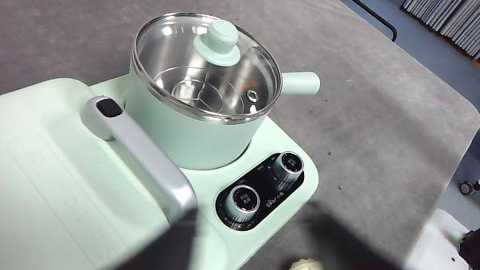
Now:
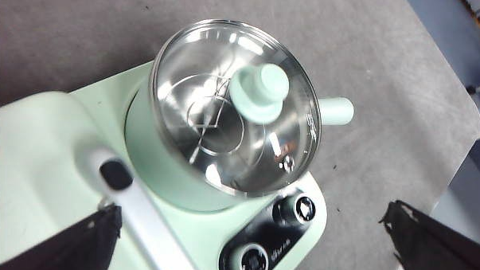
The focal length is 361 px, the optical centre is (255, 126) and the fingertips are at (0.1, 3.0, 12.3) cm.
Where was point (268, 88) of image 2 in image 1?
[220, 32]
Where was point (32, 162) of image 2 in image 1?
[48, 117]
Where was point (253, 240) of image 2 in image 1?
[244, 184]
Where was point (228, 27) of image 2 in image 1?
[188, 20]
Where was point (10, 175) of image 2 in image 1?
[31, 126]
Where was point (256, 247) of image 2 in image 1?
[247, 187]
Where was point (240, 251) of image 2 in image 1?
[232, 190]
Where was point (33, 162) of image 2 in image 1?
[48, 116]
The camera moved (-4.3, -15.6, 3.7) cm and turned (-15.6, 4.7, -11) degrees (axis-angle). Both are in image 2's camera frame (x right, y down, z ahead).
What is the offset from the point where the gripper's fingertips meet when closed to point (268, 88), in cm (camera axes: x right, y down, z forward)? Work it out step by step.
In image 1: (220, 32)
Lens distortion: small
Corrected for the turn = (220, 32) rotated by (15.6, -4.7, 11) degrees = (215, -94)
Disparity in y = -94 - 88 = -182 px
Pixels from centre = -94 - 126 = -220 px
Depth = (focal length × move down - pixels from centre × move ahead) / disparity = (361 × (-15.6) - (-220) × 3.7) / (-182) = (-5631.6 - (-814)) / (-182) = -4817.6 / (-182) = 26.5 cm
Right of the camera = (x - centre x) × depth / focal length = (268 - 255) × 26.5 / 361 = 1.0 cm
Down from the camera = (y - centre y) × depth / focal length = (88 - 126) × 26.5 / 361 = -2.8 cm
From the fingertips = (right, down, depth) - fingertips = (1.0, -2.8, 26.5) - (0.1, 3.0, 12.3) = (0.9, -5.8, 14.2) cm
Between the fingers? no
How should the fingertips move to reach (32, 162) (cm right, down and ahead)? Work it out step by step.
In image 1: (48, 117)
Lens distortion: small
Corrected for the turn = (48, 117) rotated by (15.6, -4.7, 11) degrees = (8, -36)
Disparity in y = -36 - 162 = -198 px
Pixels from centre = -36 - 126 = -162 px
Depth = (focal length × move down - pixels from centre × move ahead) / disparity = (361 × (-15.6) - (-162) × 3.7) / (-198) = (-5631.6 - (-599.4)) / (-198) = -5032.2 / (-198) = 25.4 cm
Right of the camera = (x - centre x) × depth / focal length = (32 - 255) × 25.4 / 361 = -15.7 cm
Down from the camera = (y - centre y) × depth / focal length = (162 - 126) × 25.4 / 361 = 2.5 cm
From the fingertips = (right, down, depth) - fingertips = (-15.7, 2.5, 25.4) - (0.1, 3.0, 12.3) = (-15.8, -0.5, 13.1) cm
Between the fingers? no
